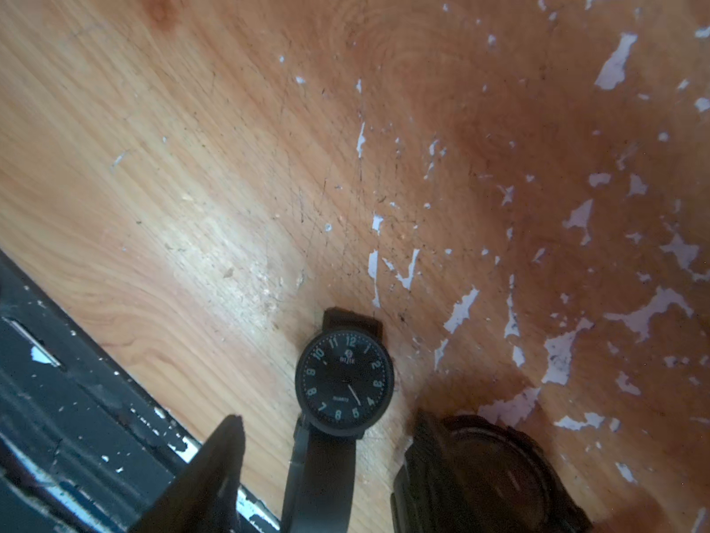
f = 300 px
Can you tell how far the point at <577, 129> is from the camera? Use a full sentence. In camera coordinates, the point at <577, 129> has a depth of 0.148m.
how far away is the point at <387, 228> from the camera in this shot
Use a full sentence. The point at <387, 228> is at a depth of 0.149m.
What distance separates the point at <577, 129> from the point at <392, 321>? Use a full sentence. The point at <577, 129> and the point at <392, 321> are 0.122m apart.
How much distance separates the camera from the point at <235, 72>? Use a full sentence. The depth at the point at <235, 72> is 0.132m.
I'd like the distance from the camera to the point at <592, 372>. Use a full sentence. The distance from the camera to the point at <592, 372> comes out to 0.167m.
